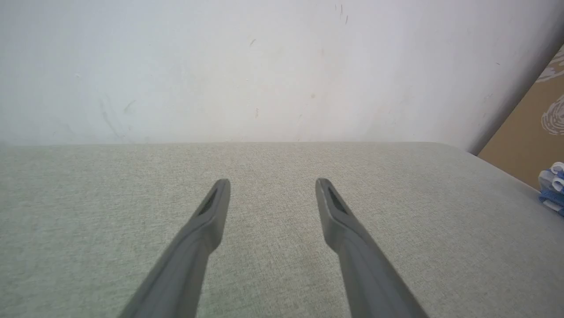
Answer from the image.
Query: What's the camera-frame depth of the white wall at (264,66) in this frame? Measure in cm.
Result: 40.3 cm
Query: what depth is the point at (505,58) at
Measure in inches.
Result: 26.7 in
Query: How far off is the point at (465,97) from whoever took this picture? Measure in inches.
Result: 28.1 in
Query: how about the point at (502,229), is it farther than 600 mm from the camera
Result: Nope
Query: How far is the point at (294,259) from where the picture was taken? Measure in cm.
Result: 16.5 cm
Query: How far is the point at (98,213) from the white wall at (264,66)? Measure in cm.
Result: 33.3 cm
